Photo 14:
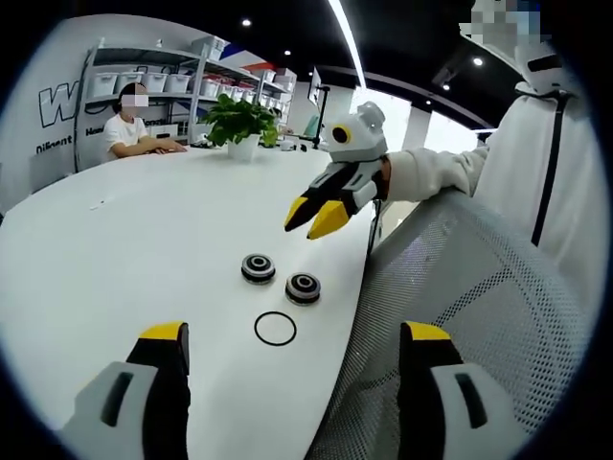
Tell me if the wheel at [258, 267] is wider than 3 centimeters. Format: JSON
{"result": true}

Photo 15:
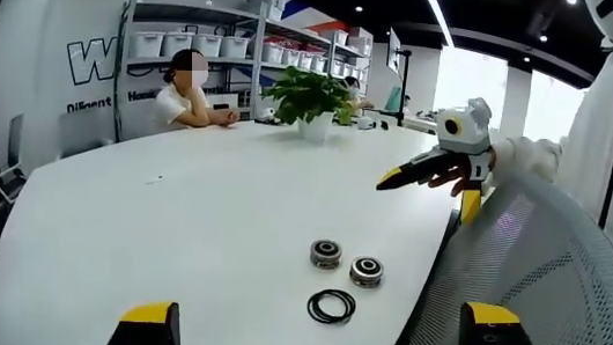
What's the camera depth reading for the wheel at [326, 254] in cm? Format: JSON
{"result_cm": 31.3}

